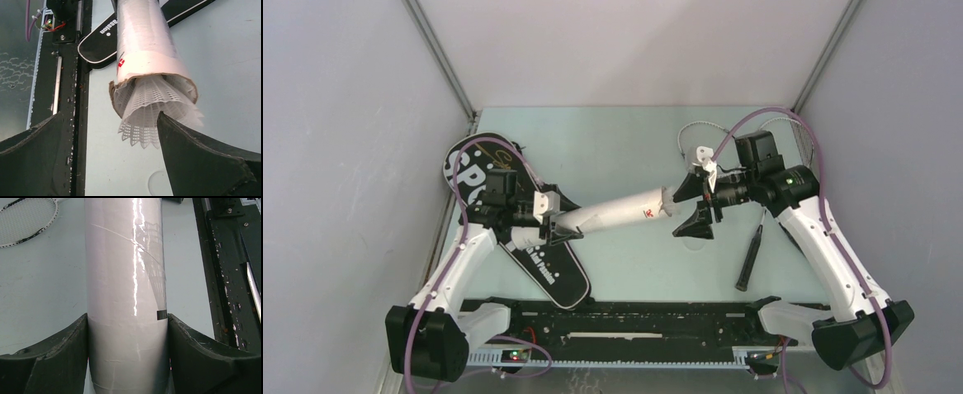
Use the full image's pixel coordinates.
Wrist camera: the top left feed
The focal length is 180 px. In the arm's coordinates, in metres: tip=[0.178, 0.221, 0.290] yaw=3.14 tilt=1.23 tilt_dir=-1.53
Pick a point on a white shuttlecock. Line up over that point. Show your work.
White shuttlecock: at (149, 114)
Spot straight below the gripper: (124, 144)
Gap right in the image ≈ 0.035 m
Gap up in the image ≈ 0.005 m
Image right, in the arm's axes = (cos(yaw), sin(yaw)) = (cos(3.14), sin(3.14)) = (-1.000, 0.002)
Image up, in the arm's axes = (-sin(yaw), cos(yaw)) = (-0.002, -1.000)
Move = gap right × image right + gap up × image up = 0.035 × (-1.000, 0.002) + 0.005 × (-0.002, -1.000) = (-0.035, -0.005) m
Target = tip + move = (0.178, 0.221) + (-0.035, -0.005) = (0.143, 0.216) m
Length of the move = √((-0.035)² + (-0.005)²) = 0.035 m
Lined up before the move (within 0.02 m)? 0.035 ≥ 0.02, so no
